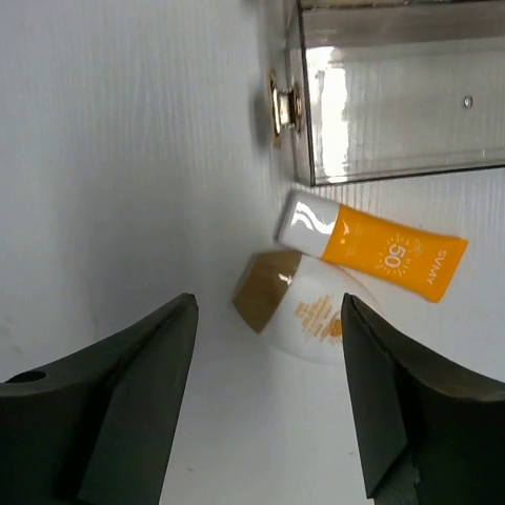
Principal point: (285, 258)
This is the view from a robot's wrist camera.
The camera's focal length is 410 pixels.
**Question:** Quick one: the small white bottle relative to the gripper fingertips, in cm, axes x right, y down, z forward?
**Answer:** (1.6, 1.4, 9.3)

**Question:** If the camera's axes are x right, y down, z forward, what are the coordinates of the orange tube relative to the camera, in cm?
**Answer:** (5.7, -0.5, 24.7)

